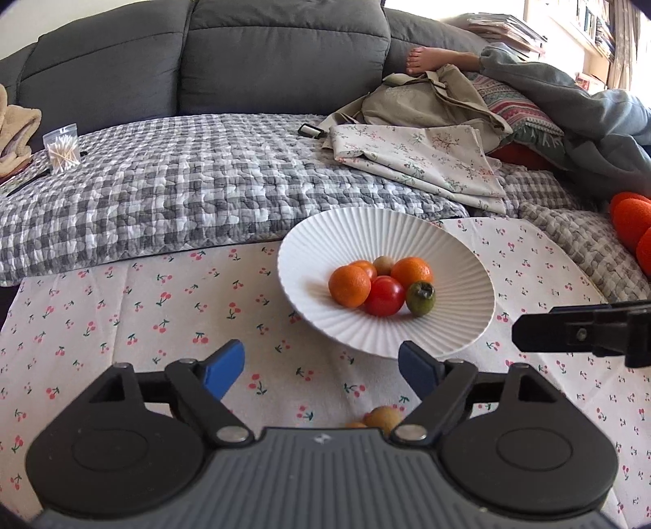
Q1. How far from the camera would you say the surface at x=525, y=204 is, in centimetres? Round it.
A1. Looks like 47 centimetres.

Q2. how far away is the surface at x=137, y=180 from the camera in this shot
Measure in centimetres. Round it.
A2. About 33 centimetres.

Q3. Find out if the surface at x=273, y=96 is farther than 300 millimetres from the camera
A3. Yes.

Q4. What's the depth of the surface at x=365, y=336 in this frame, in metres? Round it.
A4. 0.23 metres or so.

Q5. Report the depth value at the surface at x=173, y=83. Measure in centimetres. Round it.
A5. I'd estimate 65 centimetres.

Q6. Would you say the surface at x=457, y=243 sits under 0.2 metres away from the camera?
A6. No.

